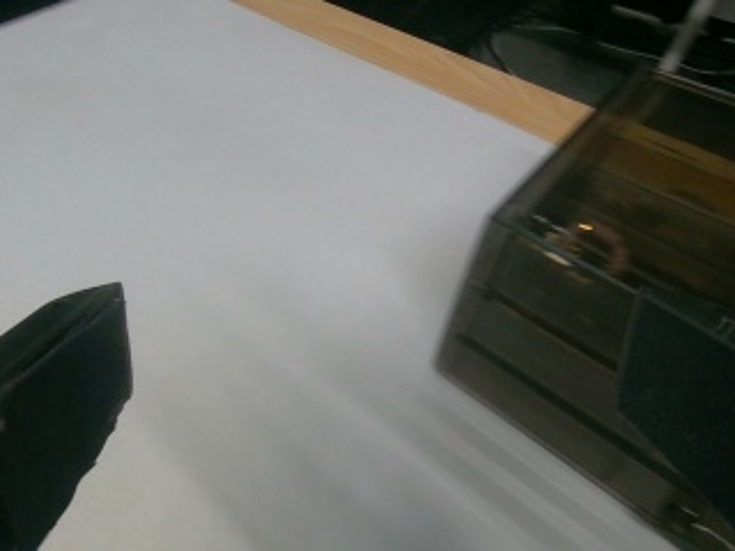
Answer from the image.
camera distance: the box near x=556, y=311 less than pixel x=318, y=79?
Yes

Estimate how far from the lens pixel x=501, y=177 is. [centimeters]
33.2

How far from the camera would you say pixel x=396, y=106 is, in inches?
14.8

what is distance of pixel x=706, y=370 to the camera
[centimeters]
7.6

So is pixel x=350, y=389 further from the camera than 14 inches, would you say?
No

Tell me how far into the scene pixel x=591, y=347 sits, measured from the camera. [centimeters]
17.5

